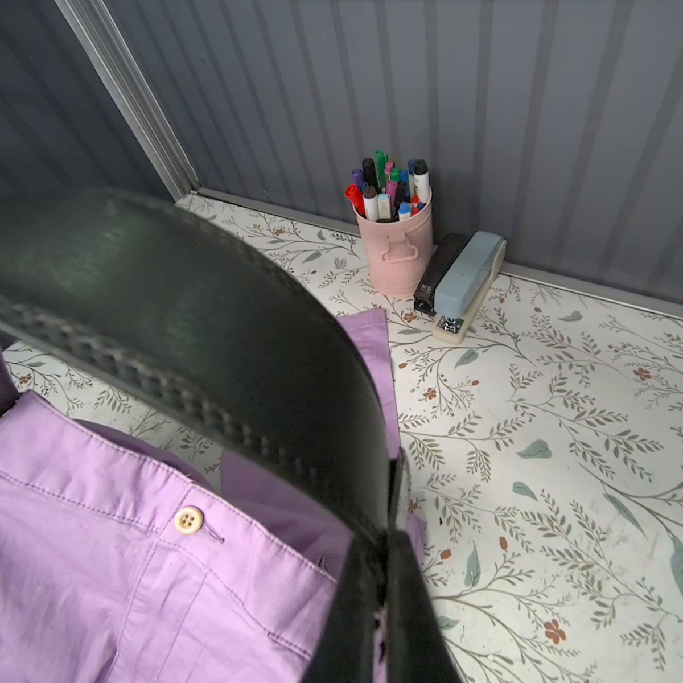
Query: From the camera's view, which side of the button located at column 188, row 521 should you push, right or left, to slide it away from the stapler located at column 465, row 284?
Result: Right
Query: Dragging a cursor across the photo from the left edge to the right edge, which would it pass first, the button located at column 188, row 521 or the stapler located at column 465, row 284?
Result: The button
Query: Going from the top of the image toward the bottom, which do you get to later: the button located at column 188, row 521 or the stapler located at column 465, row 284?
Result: The button
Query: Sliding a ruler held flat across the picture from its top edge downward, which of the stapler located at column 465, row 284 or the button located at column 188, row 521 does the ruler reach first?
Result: The stapler
